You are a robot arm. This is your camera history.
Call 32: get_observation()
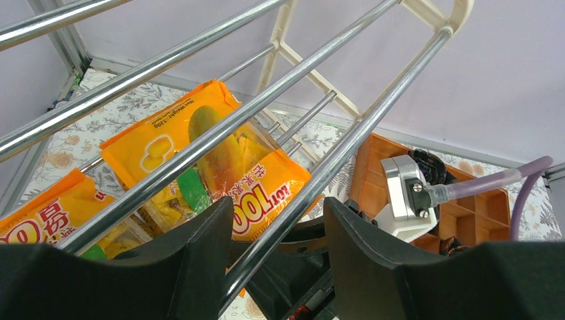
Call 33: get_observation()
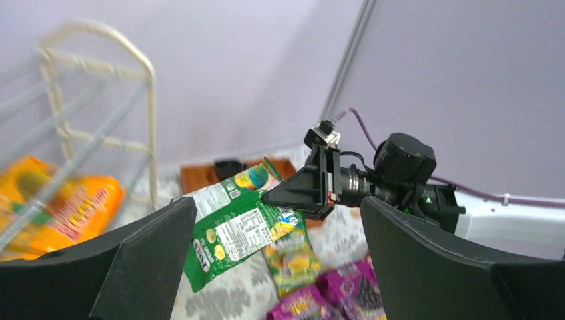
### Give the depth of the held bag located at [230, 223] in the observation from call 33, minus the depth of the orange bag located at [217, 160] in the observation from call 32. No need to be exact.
11 cm

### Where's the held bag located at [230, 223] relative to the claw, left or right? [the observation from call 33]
left

